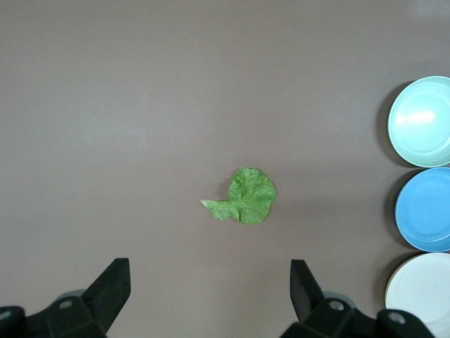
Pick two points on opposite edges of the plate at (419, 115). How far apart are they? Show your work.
Physical span ~ 18.8 cm
Edges: (419, 79), (419, 165)
Span in pixels = 165 - 79 = 86 px
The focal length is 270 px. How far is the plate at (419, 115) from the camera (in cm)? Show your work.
Distance from the camera = focal length * physical span / span in pixels = 270 * 18.8 / 86 = 59.0 cm
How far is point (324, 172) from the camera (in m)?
0.625
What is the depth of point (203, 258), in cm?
63.9
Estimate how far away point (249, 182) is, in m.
0.609
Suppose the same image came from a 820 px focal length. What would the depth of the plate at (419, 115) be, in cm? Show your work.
Distance from the camera = focal length * physical span / span in pixels = 820 * 18.8 / 86 = 179.3 cm
